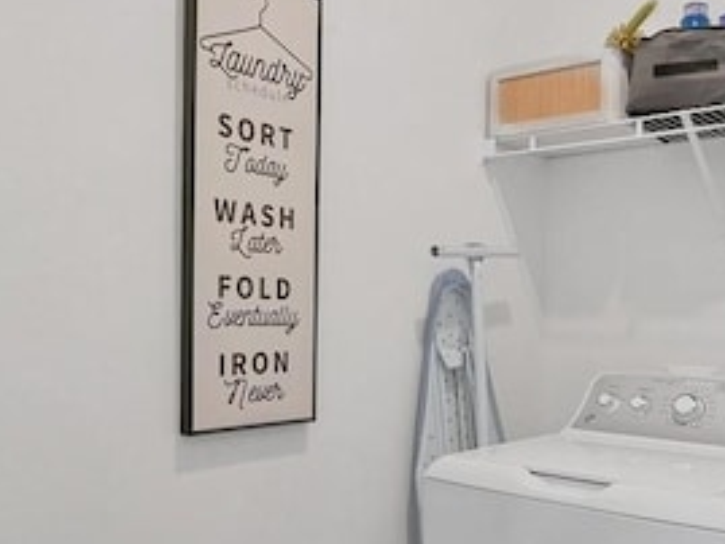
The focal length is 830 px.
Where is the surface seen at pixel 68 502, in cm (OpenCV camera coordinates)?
(-45, 36, 137)

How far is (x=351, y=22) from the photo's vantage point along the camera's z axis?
1837 millimetres

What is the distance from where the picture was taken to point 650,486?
51.8 inches

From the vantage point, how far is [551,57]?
2250 millimetres

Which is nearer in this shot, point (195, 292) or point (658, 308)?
point (195, 292)

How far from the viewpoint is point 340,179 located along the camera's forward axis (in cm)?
180

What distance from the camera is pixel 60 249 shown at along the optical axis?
1377 mm

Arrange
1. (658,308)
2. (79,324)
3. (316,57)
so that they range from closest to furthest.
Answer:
(79,324) < (316,57) < (658,308)

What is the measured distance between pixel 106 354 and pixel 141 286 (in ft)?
0.41

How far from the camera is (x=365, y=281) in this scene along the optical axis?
1.85 m

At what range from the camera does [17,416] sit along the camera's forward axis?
132 centimetres

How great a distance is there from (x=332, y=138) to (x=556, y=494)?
864 millimetres

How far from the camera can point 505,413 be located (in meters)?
2.22

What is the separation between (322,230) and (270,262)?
0.58ft

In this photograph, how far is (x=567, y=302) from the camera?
7.55 feet

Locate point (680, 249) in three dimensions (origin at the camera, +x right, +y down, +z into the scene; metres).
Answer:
(0.83, -0.06, 2.06)

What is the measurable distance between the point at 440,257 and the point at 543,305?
1.60 feet

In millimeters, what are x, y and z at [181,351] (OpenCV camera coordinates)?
(-302, 141, 1504)

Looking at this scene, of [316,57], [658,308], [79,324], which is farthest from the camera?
[658,308]

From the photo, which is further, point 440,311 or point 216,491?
point 440,311

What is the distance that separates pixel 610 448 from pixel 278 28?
42.8 inches

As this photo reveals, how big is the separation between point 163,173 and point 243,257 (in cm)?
20
